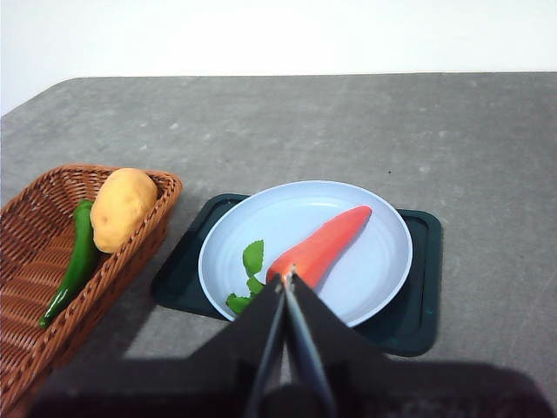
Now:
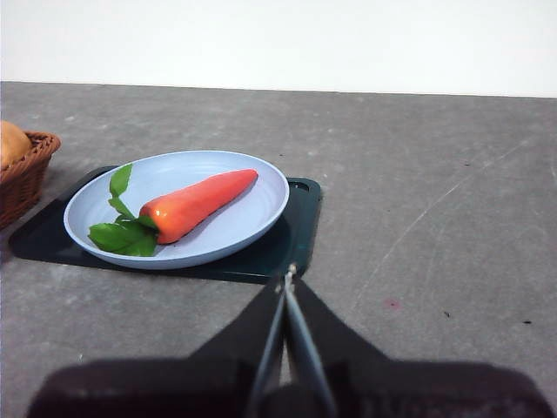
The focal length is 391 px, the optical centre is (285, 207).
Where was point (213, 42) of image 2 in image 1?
[306, 27]
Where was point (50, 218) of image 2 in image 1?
[182, 257]
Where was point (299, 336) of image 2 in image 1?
on the gripper
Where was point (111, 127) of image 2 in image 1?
[214, 137]
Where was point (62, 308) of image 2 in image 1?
hidden
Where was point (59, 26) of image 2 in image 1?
[152, 21]
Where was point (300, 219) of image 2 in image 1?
[423, 270]
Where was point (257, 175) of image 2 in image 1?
[370, 212]
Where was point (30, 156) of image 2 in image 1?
[161, 207]
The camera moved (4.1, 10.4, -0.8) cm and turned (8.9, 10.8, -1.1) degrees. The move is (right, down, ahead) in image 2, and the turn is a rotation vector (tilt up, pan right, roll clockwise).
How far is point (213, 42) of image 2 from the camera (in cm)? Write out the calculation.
Match in image 1: (306, 27)
Lens distortion: small
Without the rotation = (306, 27) rotated by (-8.9, -10.8, 1.1) degrees = (235, 95)
Disparity in y = 95 − 42 = 53 px
Pixels from centre = 95 − 207 = -112 px
Depth = (focal length × move down − pixels from centre × move ahead) / disparity = (391 × 10.4 − (-112) × (-0.8)) / 53 = (4066.4 − 89.6) / 53 = 3976.8 / 53 = 75.0 cm
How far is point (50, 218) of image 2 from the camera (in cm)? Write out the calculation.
Match in image 1: (182, 257)
Lens distortion: small
Without the rotation = (182, 257) rotated by (-8.9, -10.8, 1.1) degrees = (91, 324)
Disparity in y = 324 − 218 = 106 px
Pixels from centre = 324 − 207 = 117 px
Depth = (focal length × move down − pixels from centre × move ahead) / disparity = (391 × 10.4 − 117 × (-0.8)) / 106 = (4066.4 − (-93.6)) / 106 = 4160 / 106 = 39.2 cm
